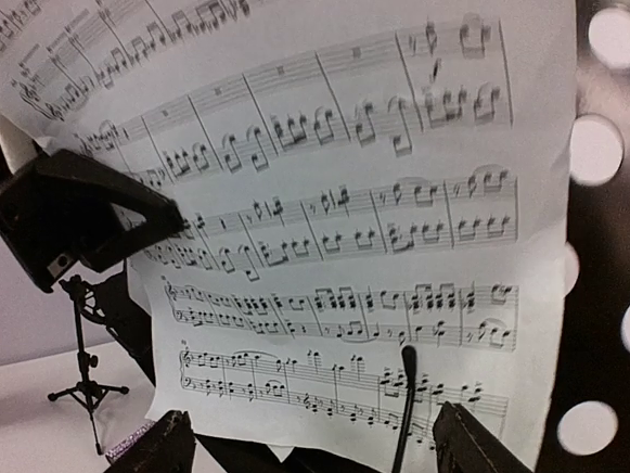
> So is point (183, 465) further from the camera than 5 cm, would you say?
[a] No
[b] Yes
b
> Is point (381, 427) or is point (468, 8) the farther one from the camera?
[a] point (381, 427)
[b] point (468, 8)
a
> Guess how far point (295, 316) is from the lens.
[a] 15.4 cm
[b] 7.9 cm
a
